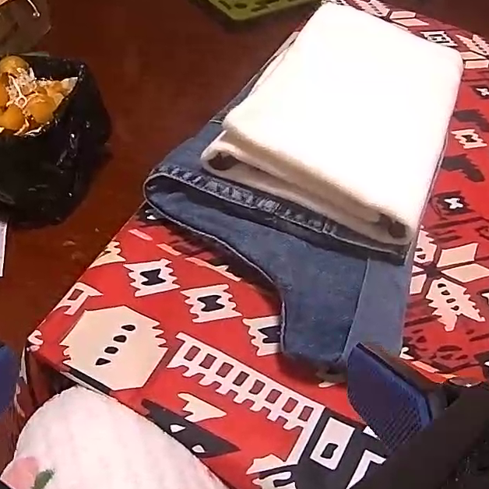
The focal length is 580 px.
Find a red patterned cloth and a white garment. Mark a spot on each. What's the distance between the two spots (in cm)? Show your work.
Red patterned cloth: at (165, 326), depth ~ 36.5 cm
White garment: at (342, 130), depth ~ 38.2 cm
Difference across the image ~ 17.6 cm
Depth difference = 38.2 - 36.5 = 1.7 cm
Total distance = sqrt(difference across the image**2 + depth difference**2) = sqrt(17.6**2 + 1.7**2) = 17.7 cm
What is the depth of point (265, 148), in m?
0.371
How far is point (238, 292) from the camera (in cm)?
38.2
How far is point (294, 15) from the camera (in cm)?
159.8
